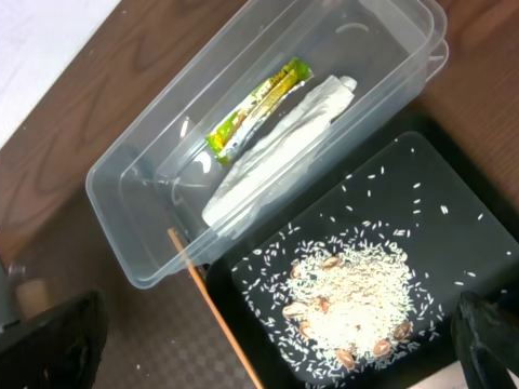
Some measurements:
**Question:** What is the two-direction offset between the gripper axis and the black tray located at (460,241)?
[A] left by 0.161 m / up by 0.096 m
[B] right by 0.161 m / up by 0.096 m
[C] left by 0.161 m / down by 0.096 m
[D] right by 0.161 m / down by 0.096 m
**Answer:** D

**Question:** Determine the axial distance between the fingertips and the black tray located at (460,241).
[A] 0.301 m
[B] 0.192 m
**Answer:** B

